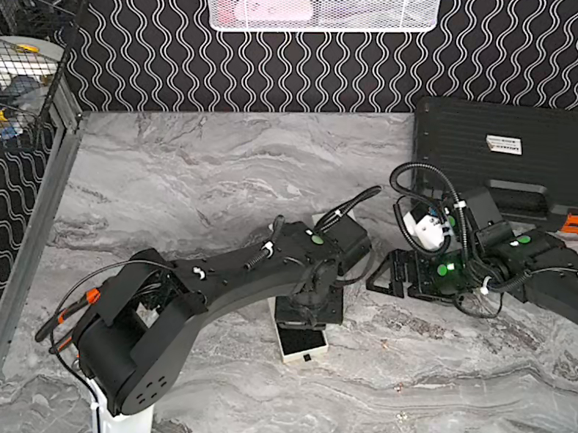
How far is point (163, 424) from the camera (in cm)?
82.8
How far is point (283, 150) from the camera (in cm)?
117.0
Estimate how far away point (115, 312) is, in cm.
50.4
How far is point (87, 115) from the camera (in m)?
1.240
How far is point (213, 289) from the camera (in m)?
0.525
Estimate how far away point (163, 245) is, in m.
1.022
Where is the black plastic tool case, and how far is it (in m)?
(556, 166), 1.051 m
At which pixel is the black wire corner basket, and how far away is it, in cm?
(20, 94), 86.3 cm
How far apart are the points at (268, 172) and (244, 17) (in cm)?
34.0
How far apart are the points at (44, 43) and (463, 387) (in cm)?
88.6
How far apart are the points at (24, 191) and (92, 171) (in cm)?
13.3
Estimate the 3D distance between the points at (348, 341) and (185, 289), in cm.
47.1
